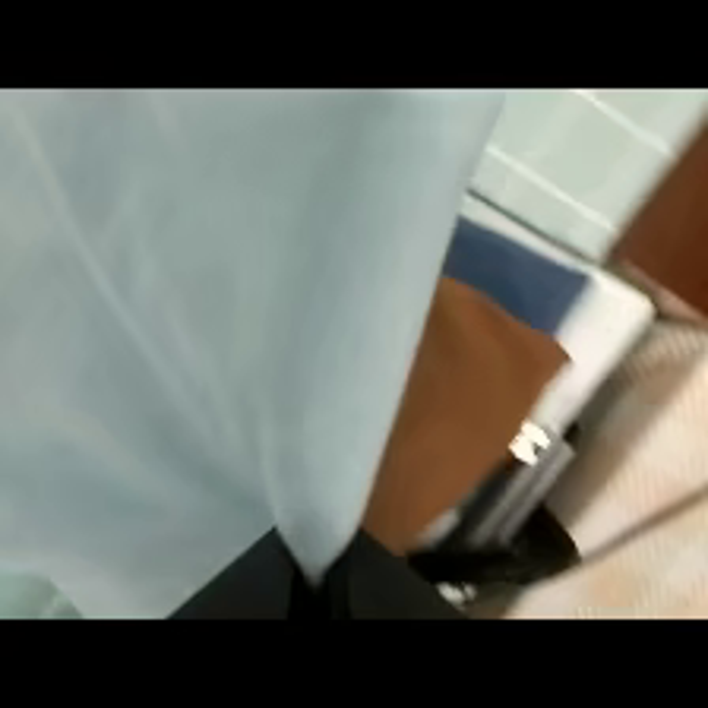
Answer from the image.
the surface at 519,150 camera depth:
0.436 m
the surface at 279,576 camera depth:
0.153 m
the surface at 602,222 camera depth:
0.456 m
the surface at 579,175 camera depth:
0.446 m
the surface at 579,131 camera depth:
0.439 m
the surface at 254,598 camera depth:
0.139 m
